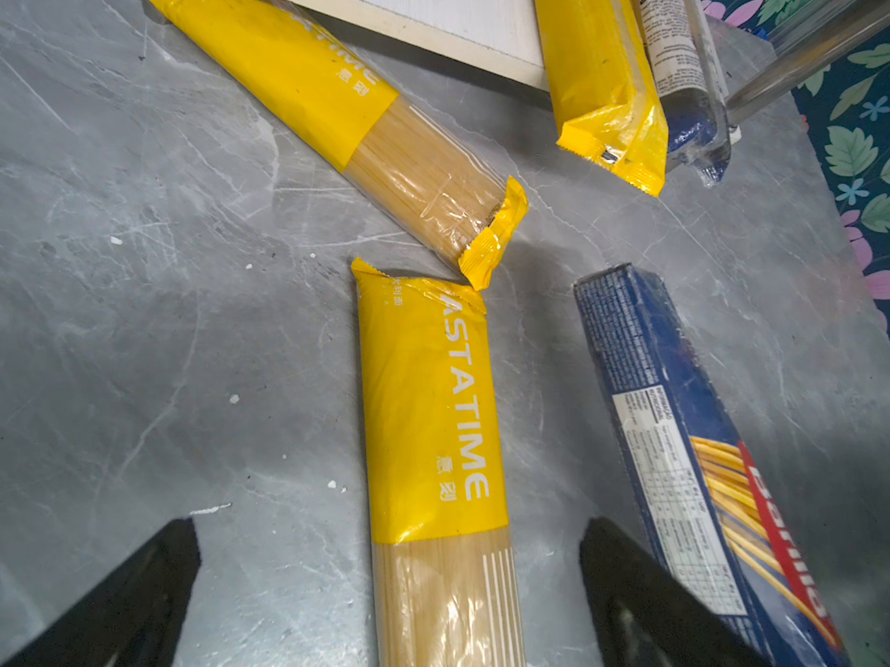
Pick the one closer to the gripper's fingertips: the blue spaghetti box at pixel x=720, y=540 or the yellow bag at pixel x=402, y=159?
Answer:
blue spaghetti box
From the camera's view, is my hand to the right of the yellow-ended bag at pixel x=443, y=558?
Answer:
no
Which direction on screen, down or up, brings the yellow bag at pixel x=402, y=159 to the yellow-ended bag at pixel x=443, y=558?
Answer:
down
